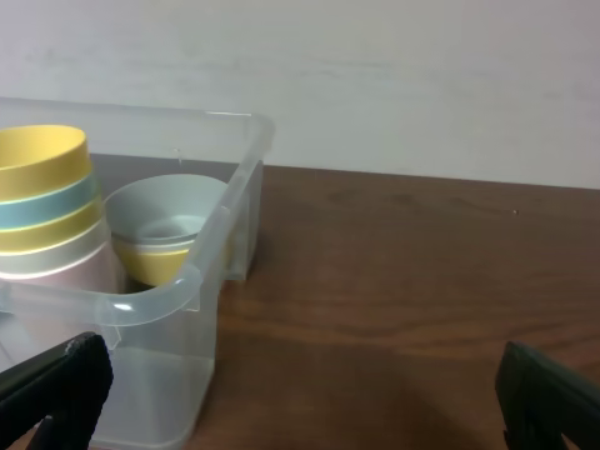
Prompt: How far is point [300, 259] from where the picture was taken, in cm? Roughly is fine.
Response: About 42cm

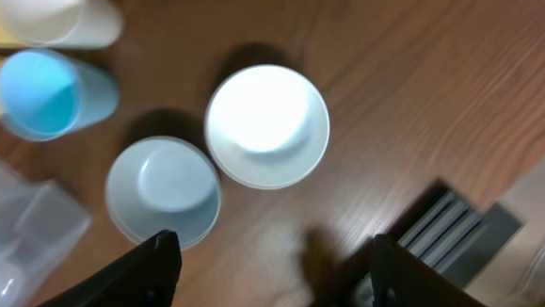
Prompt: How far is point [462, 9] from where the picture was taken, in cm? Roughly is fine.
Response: About 31cm

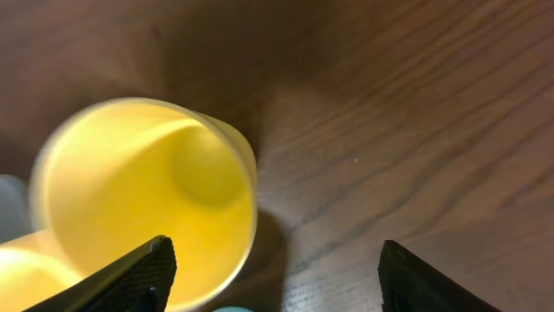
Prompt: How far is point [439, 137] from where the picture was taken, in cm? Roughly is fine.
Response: About 17cm

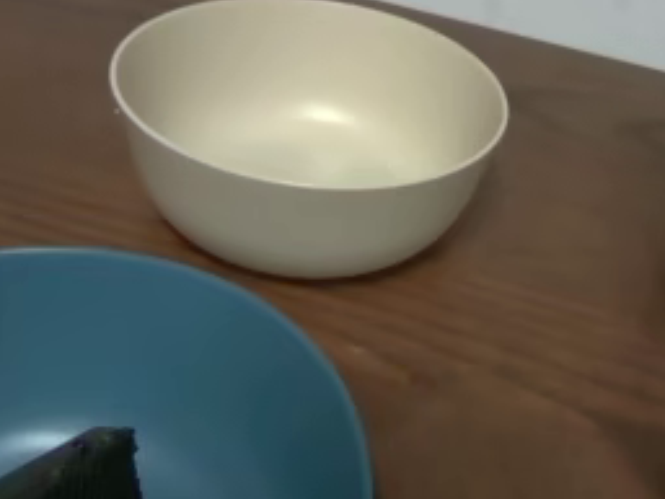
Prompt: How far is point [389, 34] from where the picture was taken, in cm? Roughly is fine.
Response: About 43cm

